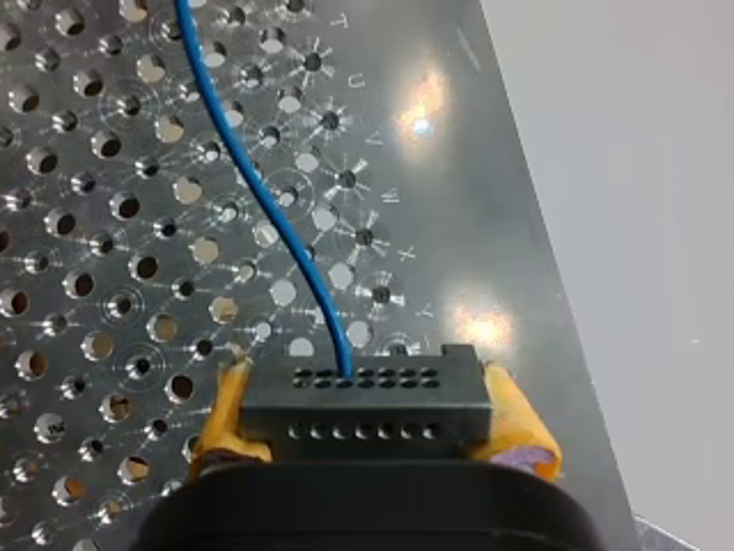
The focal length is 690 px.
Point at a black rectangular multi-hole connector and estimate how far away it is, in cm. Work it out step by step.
Pixel: (409, 409)
Endpoints: (243, 405), (487, 401)
Size in pixels = √((487 - 243)² + (405 - 401)²) = 244 px
True size ≈ 3.8 cm
Distance = focal length × true size / size in pixels = 690 × 3.8 / 244 = 10.7 cm
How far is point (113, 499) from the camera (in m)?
0.214
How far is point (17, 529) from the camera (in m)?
0.210
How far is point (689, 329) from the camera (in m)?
0.246
